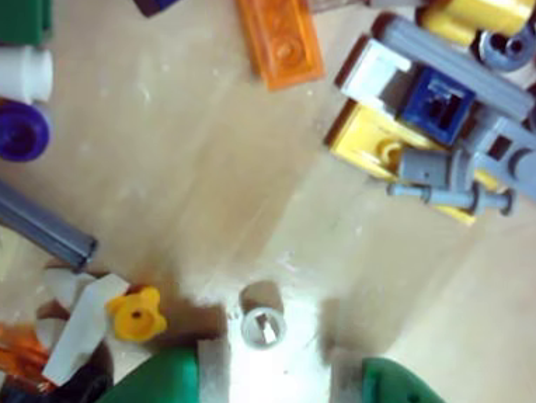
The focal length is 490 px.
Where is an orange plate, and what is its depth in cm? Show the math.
Position in the image: (279, 25)
Edge pixels: (244, 29), (309, 12)
Apparent size = sqrt((309 - 244)^2 + (29 - 12)^2) = 67 px
Physical size: about 1.1 cm
Distance = focal length * physical size / apparent size = 490 * 1.1 / 67 = 8.0 cm
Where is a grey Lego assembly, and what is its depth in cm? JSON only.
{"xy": [519, 156], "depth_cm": 8.3}
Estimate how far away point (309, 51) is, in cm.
7.9
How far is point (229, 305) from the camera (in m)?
0.096
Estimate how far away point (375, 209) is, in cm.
9.1
